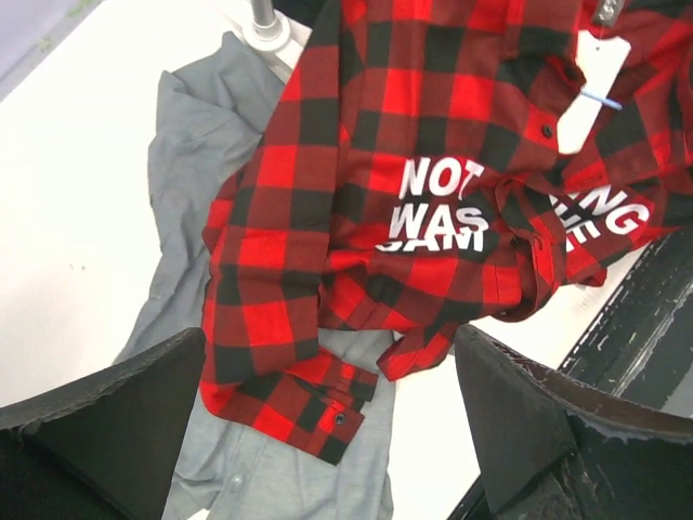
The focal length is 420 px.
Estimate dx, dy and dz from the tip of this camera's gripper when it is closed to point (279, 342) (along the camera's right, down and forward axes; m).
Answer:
(-0.055, 0.044, 0.220)

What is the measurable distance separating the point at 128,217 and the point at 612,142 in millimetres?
497

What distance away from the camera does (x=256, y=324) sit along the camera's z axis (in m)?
0.363

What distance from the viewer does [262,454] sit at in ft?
1.440

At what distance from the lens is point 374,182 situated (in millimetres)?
352

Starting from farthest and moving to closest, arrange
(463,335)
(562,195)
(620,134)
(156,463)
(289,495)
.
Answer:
(289,495), (562,195), (620,134), (463,335), (156,463)

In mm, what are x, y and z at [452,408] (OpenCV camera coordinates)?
(110, 159, 460)

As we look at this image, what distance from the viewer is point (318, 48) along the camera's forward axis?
0.318 meters

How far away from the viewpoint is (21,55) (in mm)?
510

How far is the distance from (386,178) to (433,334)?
0.168m

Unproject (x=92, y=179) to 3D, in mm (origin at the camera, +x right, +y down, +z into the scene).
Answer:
(-302, -98, 484)

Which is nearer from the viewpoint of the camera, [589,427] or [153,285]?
[589,427]

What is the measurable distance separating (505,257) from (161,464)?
1.120 ft

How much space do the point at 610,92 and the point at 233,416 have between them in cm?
45.5

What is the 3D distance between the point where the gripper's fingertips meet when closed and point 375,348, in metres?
0.318

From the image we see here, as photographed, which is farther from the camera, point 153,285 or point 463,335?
point 153,285

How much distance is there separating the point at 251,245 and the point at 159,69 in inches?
12.04

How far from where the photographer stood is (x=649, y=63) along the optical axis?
0.336m

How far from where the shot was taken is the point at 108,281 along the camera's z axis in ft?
1.537

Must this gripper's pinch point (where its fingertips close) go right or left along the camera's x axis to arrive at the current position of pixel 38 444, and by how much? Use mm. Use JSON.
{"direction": "left", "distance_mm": 43}

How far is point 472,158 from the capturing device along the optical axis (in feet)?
1.217

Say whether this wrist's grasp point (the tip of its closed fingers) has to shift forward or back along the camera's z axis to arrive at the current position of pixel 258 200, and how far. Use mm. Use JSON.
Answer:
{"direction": "forward", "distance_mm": 197}

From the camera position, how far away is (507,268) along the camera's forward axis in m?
0.387

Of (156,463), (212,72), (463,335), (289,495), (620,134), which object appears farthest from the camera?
(212,72)

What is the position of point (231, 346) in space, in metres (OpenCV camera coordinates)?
(-0.104, 0.071, 0.361)

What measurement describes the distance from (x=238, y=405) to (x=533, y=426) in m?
0.387

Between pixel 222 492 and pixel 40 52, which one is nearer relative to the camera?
pixel 222 492
